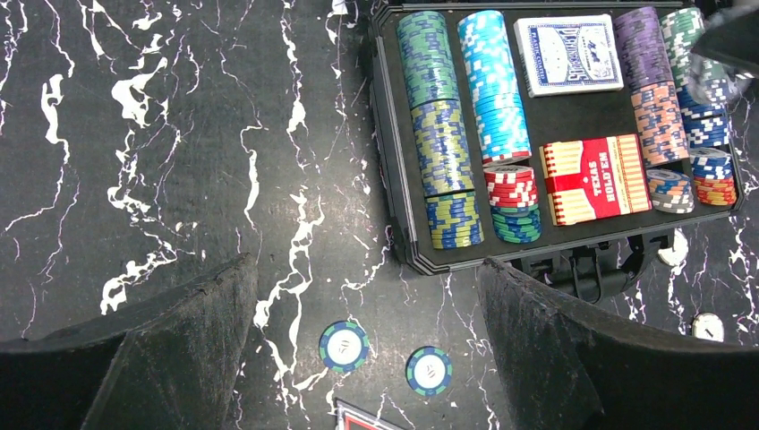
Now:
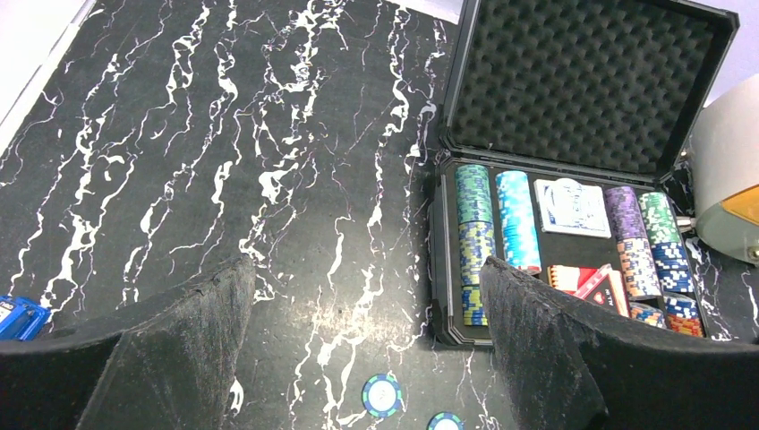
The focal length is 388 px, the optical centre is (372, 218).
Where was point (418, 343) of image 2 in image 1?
[381, 274]
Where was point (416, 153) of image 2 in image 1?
[341, 10]
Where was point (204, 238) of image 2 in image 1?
[53, 198]
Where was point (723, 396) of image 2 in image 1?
on the gripper
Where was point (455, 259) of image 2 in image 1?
[411, 161]
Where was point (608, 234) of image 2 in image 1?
[619, 83]
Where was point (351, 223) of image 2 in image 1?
[263, 133]
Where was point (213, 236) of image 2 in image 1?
[65, 192]
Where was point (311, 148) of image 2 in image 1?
[182, 29]
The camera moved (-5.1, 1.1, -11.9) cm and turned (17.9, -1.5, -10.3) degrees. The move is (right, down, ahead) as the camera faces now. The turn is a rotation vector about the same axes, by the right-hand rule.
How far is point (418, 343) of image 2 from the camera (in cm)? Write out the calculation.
In image 1: (381, 274)
Lens distortion: small
With the camera's turn undone = (381, 274) rotated by (-17.9, 1.5, 10.3) degrees = (370, 409)
Parallax in y = 409 - 343 = 66 px
Pixels from centre = 409 - 218 = 191 px
Depth = (focal length * move down - pixels from centre * move ahead) / parallax = (388 * 1.1 - 191 * (-11.9)) / 66 = (426.8 - (-2272.9)) / 66 = 2699.7 / 66 = 40.9 cm
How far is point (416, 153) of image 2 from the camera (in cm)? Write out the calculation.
In image 1: (341, 10)
Lens distortion: small
With the camera's turn undone = (341, 10) rotated by (-17.9, 1.5, 10.3) degrees = (377, 146)
Parallax in x = 377 - 416 = -39 px
Pixels from centre = 377 - 372 = 5 px
Depth = (focal length * move right - pixels from centre * move ahead) / parallax = (388 * (-5.1) - 5 * (-11.9)) / (-39) = (-1978.8 - (-59.5)) / (-39) = -1919.3 / (-39) = 49.2 cm
